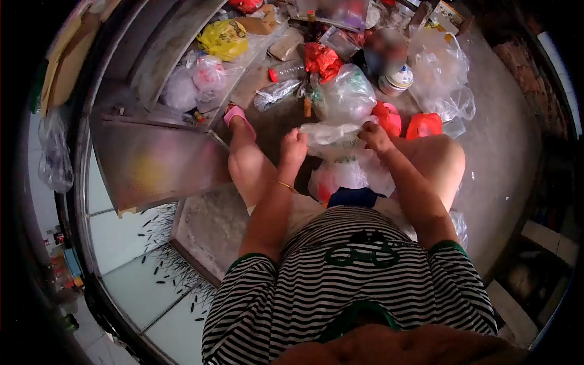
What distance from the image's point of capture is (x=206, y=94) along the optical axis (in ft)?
2.421

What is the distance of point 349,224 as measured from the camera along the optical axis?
1.198 feet

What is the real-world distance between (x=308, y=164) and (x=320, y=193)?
128 mm

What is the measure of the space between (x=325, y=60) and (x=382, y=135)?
0.480m

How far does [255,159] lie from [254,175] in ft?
0.153

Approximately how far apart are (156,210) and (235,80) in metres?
0.724

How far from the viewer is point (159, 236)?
0.805 metres

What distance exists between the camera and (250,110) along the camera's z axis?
0.854 meters

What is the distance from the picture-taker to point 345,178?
72.1cm

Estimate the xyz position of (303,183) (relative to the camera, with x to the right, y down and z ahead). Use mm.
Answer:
(8, 7, 807)

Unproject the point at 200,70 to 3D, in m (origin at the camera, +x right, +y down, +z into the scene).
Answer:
(-0.438, -0.480, 0.613)

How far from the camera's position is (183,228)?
1.007 m

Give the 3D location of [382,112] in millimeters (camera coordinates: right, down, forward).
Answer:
(334, -290, 695)

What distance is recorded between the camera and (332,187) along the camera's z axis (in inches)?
28.78

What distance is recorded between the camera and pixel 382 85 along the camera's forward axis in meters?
0.711

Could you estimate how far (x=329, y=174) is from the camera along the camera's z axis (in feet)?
2.416
